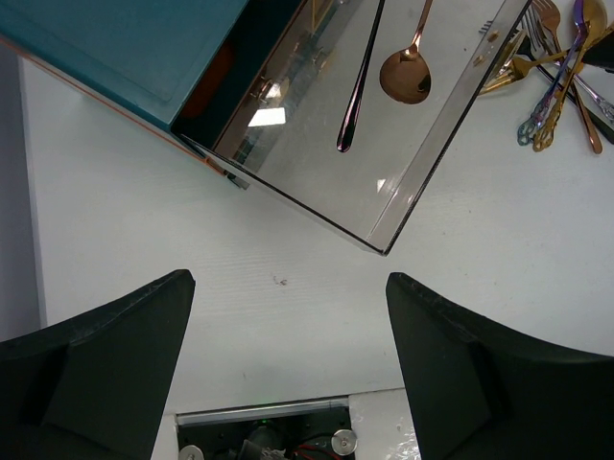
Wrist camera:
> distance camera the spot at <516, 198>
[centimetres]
43.6 cm
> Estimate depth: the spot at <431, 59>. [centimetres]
44.4 cm
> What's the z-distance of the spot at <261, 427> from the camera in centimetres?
41.0 cm
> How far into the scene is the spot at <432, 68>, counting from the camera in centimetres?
44.3 cm
